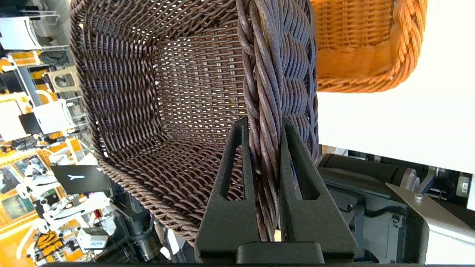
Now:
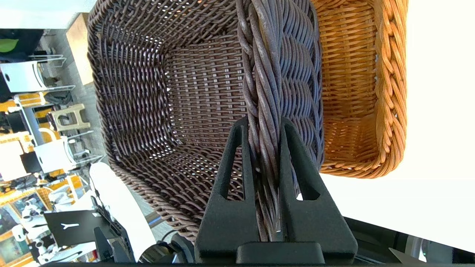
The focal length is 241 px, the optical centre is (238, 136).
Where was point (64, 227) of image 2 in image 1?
[70, 178]
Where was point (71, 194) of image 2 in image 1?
[71, 157]
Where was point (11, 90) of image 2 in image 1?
[4, 47]
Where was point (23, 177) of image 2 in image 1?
[23, 138]
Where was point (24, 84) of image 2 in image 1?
[17, 42]
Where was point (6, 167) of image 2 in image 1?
[6, 127]
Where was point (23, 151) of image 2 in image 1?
[21, 112]
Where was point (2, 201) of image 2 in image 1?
[3, 161]
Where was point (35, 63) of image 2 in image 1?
[27, 19]
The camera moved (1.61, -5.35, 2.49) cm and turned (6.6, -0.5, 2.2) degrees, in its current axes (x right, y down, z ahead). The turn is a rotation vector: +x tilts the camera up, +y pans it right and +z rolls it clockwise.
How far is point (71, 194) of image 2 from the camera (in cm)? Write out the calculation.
Same point in image 1: (71, 157)
Lens distortion: small
Corrected for the turn = (71, 157) rotated by (-6.6, 0.5, -2.2) degrees = (73, 192)
Shift in x = 73 - 71 = 2 px, too small to triangulate
Depth by eye ≈ 484.5 cm
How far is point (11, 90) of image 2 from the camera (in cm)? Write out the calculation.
Same point in image 1: (4, 47)
Lens distortion: small
Corrected for the turn = (4, 47) rotated by (-6.6, 0.5, -2.2) degrees = (13, 86)
Shift in y = 86 - 90 = -4 px, too small to triangulate
Depth by eye ≈ 365.8 cm
